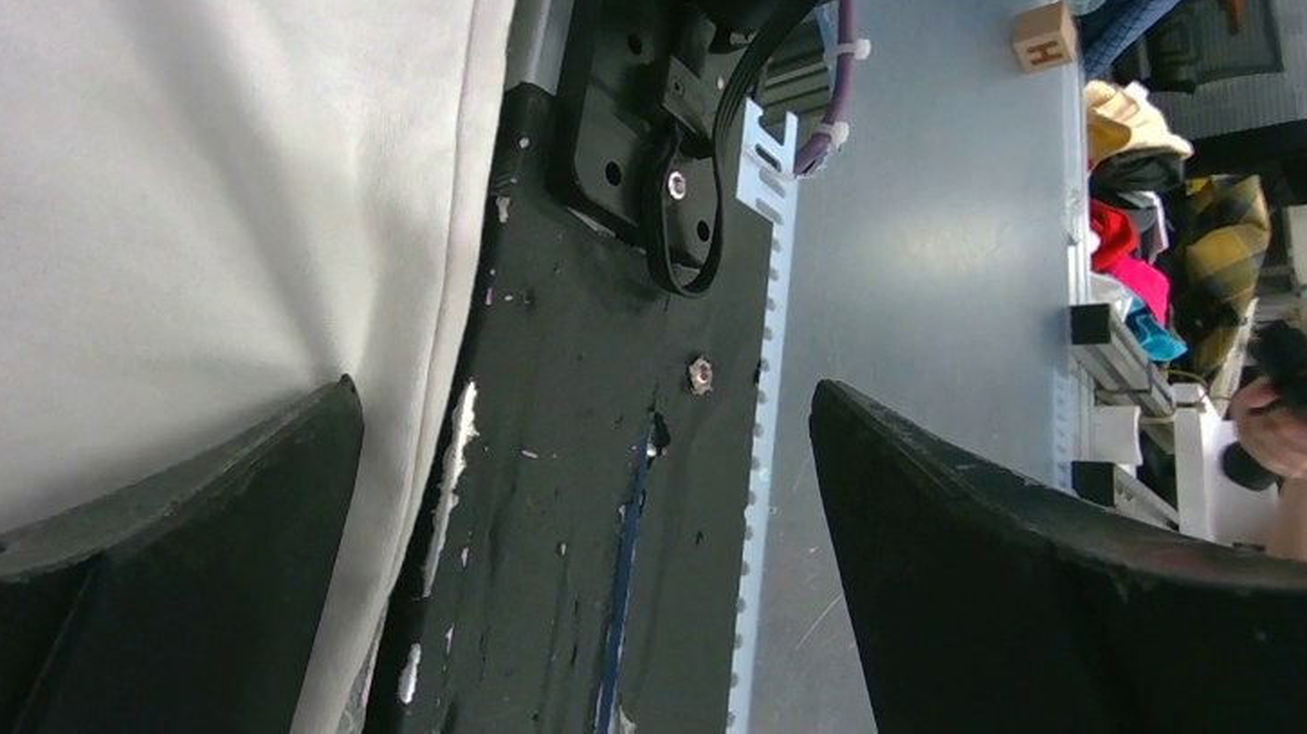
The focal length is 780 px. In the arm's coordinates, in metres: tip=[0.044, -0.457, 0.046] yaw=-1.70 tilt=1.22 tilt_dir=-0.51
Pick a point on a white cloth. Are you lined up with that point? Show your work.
White cloth: pixel (159, 65)
Going straight down, the gripper lands at: (471, 407)
Error right in the picture ~ -0.071 m
Error up in the picture ~ 0.055 m
Picture right, in the arm's axes = (cos(yaw), sin(yaw)) = (cos(-1.70), sin(-1.70)) = (-0.129, -0.992)
Picture up, in the arm's axes = (-sin(yaw), cos(yaw)) = (0.992, -0.129)
Move = error right * picture right + error up * picture up = -0.071 * (-0.129, -0.992) + 0.055 * (0.992, -0.129) = (0.064, 0.063) m
Target = tip + move = (0.044, -0.457) + (0.064, 0.063) = (0.108, -0.394) m
Distance to move = sqrt(0.064**2 + 0.063**2) = 0.090 m
Lined up (within 0.02 m)? 0.090 >= 0.02, so no
